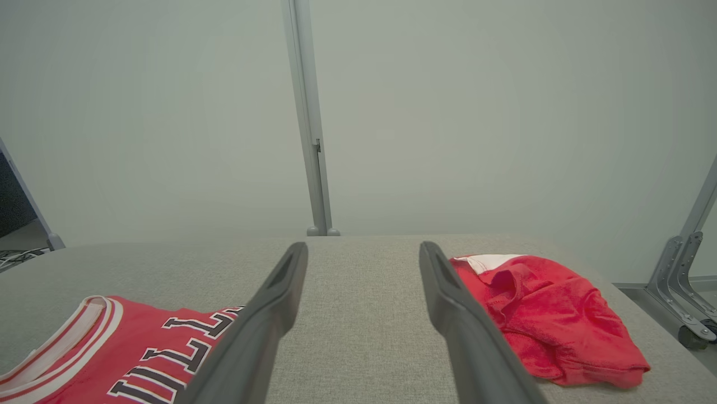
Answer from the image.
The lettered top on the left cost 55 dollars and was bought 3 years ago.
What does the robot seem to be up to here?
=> Possibly picking up or sorting clothes
How far is the garment at x=549, y=314 from where the picture was taken (cm)? Just the number.
=> 27.1
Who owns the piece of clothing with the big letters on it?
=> Can't tell from the photo
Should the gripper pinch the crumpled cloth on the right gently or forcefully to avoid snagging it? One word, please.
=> Gently
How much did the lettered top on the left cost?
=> 55 dollars
